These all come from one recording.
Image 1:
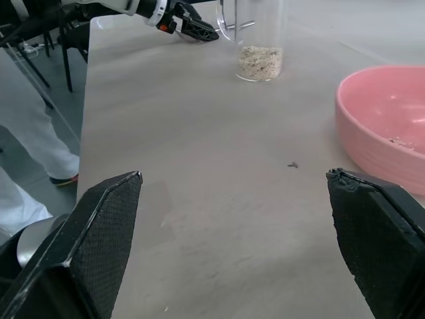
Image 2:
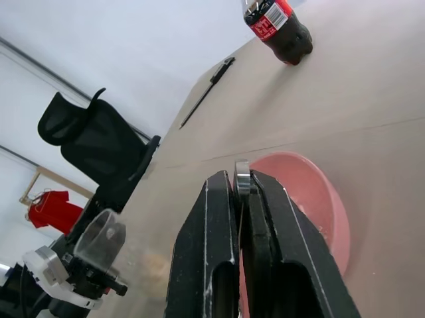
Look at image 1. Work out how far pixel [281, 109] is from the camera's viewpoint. 282 mm
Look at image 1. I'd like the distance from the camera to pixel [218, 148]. 243 mm
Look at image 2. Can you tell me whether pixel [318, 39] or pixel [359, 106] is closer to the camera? Pixel [359, 106]
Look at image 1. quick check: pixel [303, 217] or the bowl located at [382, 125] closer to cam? Pixel [303, 217]
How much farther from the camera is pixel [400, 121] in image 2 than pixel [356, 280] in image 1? 141 mm
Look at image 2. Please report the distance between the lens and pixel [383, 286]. 162 mm
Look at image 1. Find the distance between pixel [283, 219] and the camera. 182 mm
